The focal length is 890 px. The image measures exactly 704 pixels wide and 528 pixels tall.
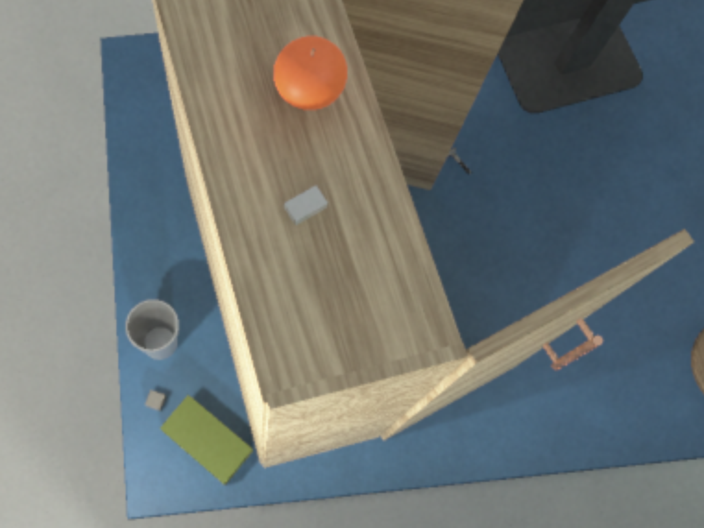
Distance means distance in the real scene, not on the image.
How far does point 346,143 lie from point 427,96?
0.39 m

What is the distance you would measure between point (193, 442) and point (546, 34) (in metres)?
0.91

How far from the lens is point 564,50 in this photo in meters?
1.51

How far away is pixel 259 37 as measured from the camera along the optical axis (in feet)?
2.81

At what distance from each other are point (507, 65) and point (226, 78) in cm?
81.7

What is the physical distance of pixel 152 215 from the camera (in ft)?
4.63

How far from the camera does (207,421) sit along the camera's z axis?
1.28 m

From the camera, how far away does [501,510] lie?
7.140ft

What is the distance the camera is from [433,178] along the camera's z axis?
1.42 metres

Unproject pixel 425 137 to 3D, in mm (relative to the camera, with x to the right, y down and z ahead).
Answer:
(105, -183, 1300)

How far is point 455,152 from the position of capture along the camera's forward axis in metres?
1.49

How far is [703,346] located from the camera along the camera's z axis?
1423 mm

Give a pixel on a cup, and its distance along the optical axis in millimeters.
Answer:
(154, 329), 1351 millimeters

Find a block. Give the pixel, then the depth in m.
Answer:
[305, 205], 0.797 m

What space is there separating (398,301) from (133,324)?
0.60m

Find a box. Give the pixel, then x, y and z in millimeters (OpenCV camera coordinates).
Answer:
(206, 440), at (-210, 254, 1272)

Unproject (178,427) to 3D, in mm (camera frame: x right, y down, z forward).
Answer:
(-251, 236, 1273)
